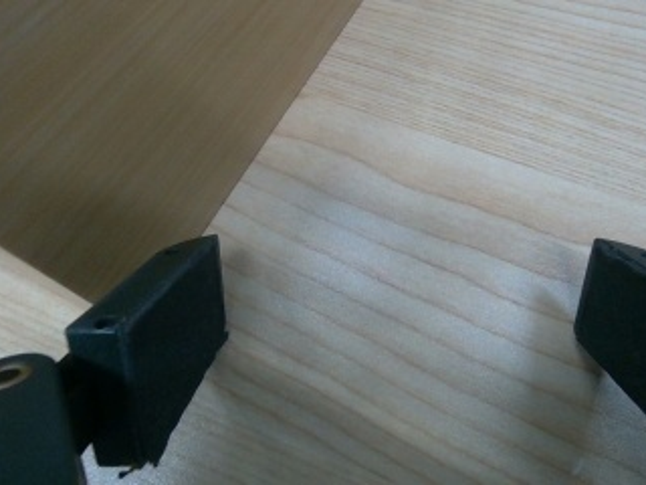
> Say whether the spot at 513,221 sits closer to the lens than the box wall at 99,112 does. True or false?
false
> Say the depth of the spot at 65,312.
11 centimeters
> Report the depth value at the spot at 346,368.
10 centimeters
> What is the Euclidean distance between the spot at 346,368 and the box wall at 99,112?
7 centimeters
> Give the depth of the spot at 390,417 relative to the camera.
9 centimeters
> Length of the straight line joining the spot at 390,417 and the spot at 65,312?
8 centimeters
